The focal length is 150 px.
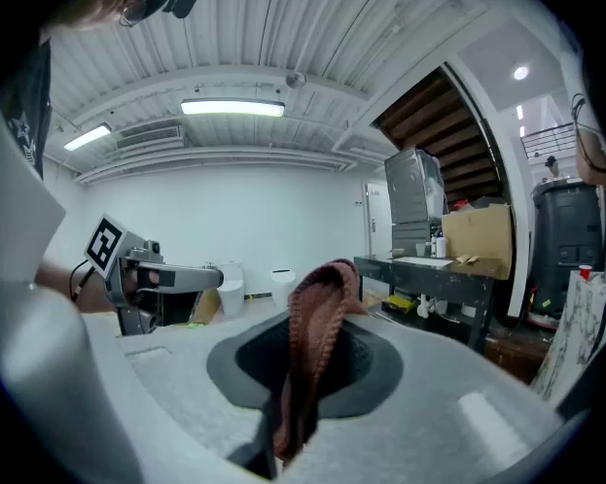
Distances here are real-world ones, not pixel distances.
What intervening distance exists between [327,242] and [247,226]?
1590mm

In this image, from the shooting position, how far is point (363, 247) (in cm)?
329.3

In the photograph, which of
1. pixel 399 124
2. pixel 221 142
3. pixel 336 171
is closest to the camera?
pixel 399 124

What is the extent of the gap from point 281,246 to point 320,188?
1455mm

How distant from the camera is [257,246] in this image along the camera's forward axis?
2586 mm

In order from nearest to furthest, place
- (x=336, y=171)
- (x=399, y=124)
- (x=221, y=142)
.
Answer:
(x=399, y=124) < (x=221, y=142) < (x=336, y=171)

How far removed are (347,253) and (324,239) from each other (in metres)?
0.651

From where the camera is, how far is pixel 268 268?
2.649m

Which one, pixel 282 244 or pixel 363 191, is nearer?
pixel 282 244

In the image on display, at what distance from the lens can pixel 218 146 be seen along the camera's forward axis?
6.436 feet

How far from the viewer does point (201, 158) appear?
2.198 m

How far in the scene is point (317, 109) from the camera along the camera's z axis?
66.03 inches

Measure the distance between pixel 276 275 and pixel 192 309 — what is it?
223.0cm

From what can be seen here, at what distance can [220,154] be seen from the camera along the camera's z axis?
2.062 meters

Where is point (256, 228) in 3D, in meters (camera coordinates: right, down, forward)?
(-0.844, -0.235, 2.577)

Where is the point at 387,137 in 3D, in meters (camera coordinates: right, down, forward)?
(1.347, -1.655, 1.829)

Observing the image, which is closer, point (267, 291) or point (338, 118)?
point (338, 118)

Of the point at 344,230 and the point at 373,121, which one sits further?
the point at 344,230

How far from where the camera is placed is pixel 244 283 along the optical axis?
2.518 m

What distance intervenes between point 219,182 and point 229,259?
141.7cm

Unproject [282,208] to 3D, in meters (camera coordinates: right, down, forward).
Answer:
(-0.387, -0.635, 2.717)

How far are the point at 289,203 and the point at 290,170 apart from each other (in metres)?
0.697

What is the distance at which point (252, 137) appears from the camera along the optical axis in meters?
2.190
